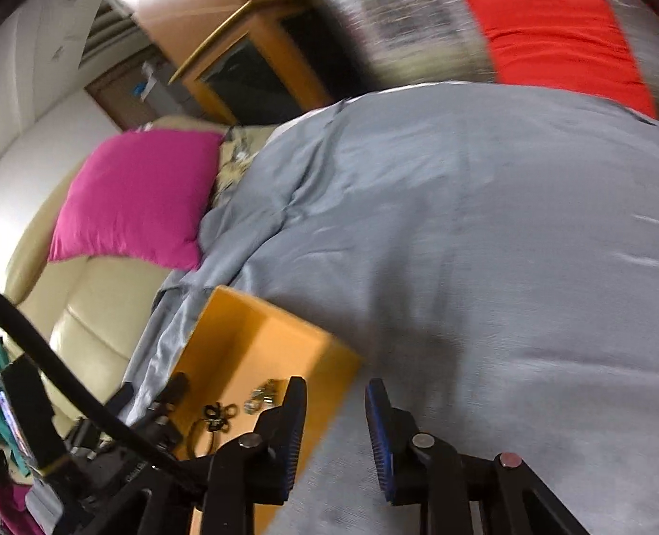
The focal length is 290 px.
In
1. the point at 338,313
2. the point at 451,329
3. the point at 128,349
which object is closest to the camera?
the point at 451,329

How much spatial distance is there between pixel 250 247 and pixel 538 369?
455 mm

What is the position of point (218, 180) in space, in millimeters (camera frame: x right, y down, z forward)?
(-248, -203, 606)

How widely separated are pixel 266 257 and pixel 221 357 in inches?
7.17

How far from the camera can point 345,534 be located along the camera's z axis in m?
0.151

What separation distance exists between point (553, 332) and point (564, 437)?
0.285 feet

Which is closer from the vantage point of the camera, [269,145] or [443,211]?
[443,211]

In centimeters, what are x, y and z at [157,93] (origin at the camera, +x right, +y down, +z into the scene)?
(-241.5, -260.3, 308.2)

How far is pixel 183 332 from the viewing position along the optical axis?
459mm

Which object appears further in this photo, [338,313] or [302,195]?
[302,195]

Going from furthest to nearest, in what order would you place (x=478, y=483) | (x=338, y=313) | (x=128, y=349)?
(x=128, y=349), (x=338, y=313), (x=478, y=483)

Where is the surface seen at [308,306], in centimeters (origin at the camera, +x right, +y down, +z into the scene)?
(-2.3, 4.4, 32.5)

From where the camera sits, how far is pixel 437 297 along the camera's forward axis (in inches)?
10.31

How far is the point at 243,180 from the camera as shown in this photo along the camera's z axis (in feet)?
1.793

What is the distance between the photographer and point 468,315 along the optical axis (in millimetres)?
235

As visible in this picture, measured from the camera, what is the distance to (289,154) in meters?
0.528

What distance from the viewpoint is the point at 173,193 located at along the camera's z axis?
0.515 m

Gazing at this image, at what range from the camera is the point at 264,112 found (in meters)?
0.825

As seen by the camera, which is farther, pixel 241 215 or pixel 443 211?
pixel 241 215

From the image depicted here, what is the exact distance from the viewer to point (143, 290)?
0.517m

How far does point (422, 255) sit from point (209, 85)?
2.965ft

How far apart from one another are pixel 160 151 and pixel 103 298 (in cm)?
34.0

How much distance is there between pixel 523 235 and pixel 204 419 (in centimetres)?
42.1
